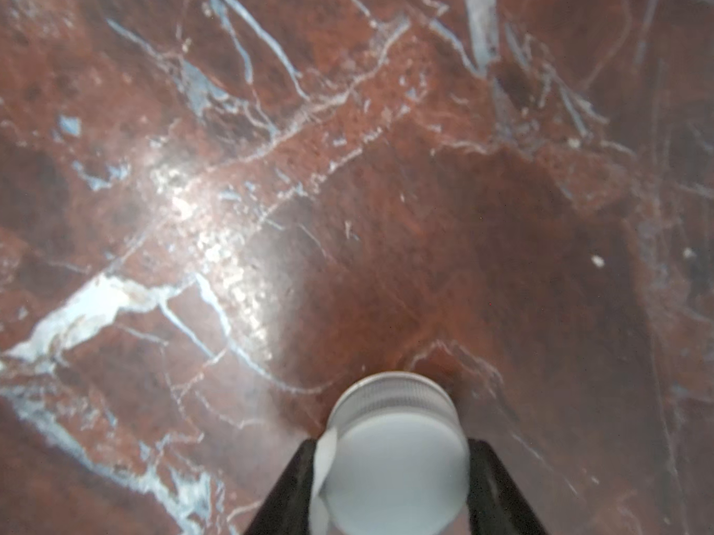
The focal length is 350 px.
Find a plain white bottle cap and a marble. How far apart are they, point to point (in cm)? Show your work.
Plain white bottle cap: pixel (398, 480), depth ≈ 8.1 cm
Marble: pixel (534, 171), depth ≈ 8.9 cm
Gap in the image plane ≈ 7.6 cm
Depth gap = 8.9 - 8.1 = 0.8 cm
Straight-line distance = sqrt(gap in the image plane^2 + depth gap^2) = sqrt(7.6^2 + 0.8^2) = 7.6 cm
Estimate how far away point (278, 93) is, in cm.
8.0
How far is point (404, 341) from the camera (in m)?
0.097
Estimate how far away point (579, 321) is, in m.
0.100
